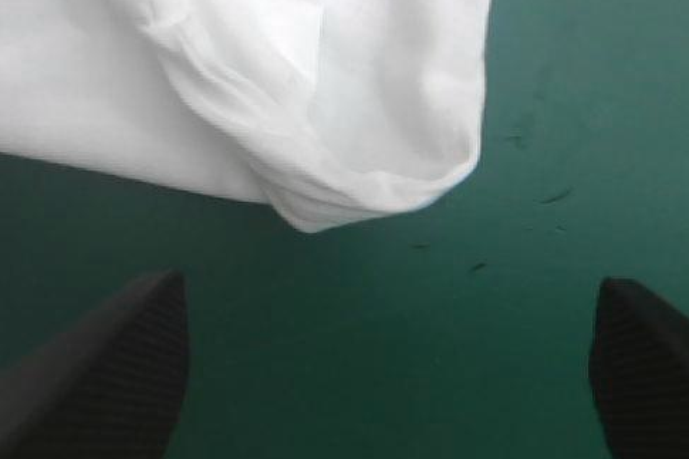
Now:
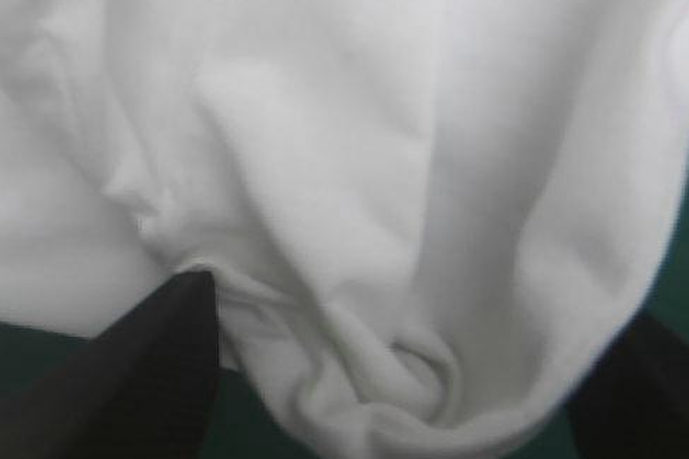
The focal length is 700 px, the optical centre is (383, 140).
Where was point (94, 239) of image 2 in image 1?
[80, 82]
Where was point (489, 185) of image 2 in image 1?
[353, 41]
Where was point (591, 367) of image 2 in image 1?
on the gripper
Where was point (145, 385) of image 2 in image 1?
on the gripper
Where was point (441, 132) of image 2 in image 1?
[323, 5]
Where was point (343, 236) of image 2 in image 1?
[263, 65]
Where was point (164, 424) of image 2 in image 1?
on the gripper
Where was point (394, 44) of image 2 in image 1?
out of view
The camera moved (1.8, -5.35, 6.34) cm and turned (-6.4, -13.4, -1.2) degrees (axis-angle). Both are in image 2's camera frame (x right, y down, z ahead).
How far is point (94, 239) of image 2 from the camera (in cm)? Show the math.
In image 1: (80, 82)
Lens distortion: small
Without the rotation = (80, 82) rotated by (6.4, 13.4, 1.2) degrees = (259, 4)
Parallax in y = 4 − 239 = -235 px
Pixels from centre = 4 − 140 = -136 px
Depth = (focal length × move down − pixels from centre × move ahead) / parallax = (700 × (-5.35) − (-136) × 6.34) / (-235) = (-3745 − (-862.24)) / (-235) = -2882.76 / (-235) = 12.3 cm
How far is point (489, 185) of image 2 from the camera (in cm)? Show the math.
In image 1: (353, 41)
Lens distortion: small
Without the rotation = (353, 41) rotated by (6.4, 13.4, 1.2) degrees = (523, -42)
Parallax in y = -42 − 185 = -227 px
Pixels from centre = -42 − 140 = -182 px
Depth = (focal length × move down − pixels from centre × move ahead) / parallax = (700 × (-5.35) − (-182) × 6.34) / (-227) = (-3745 − (-1153.88)) / (-227) = -2591.12 / (-227) = 11.4 cm
